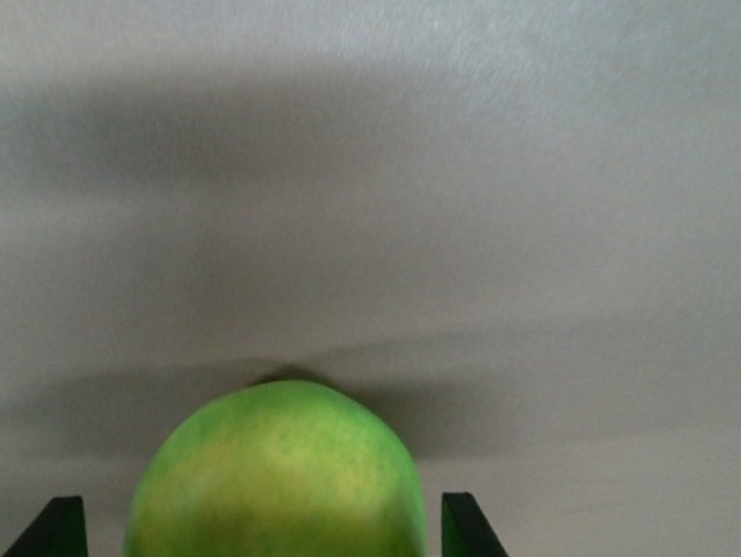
gripper lateral delta to the apple (millimeters)	4 to the right
lens-to-apple distance (millimeters)	133
